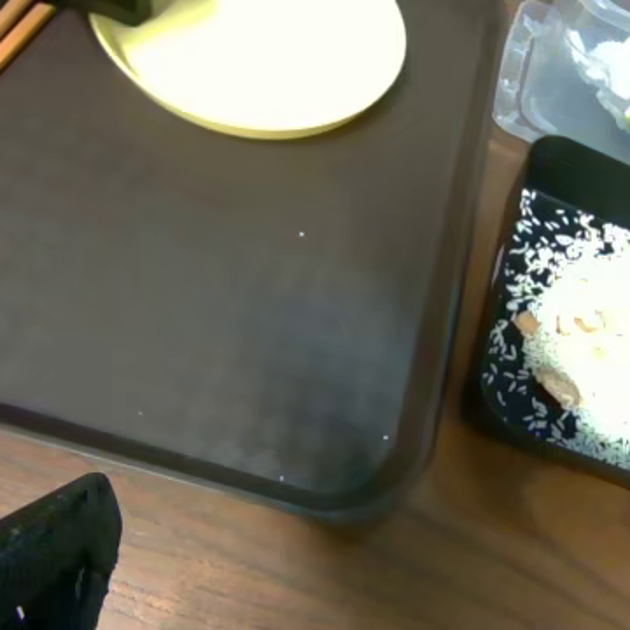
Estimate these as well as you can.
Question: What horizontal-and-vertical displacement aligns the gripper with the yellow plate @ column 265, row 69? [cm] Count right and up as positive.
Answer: (-7.6, 6.3)

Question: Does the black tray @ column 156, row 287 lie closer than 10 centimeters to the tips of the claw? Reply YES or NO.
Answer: NO

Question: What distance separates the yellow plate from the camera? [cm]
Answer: 34.3

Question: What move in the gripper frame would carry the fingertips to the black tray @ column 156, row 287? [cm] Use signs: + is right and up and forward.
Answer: (-11.3, -3.3, 18.3)

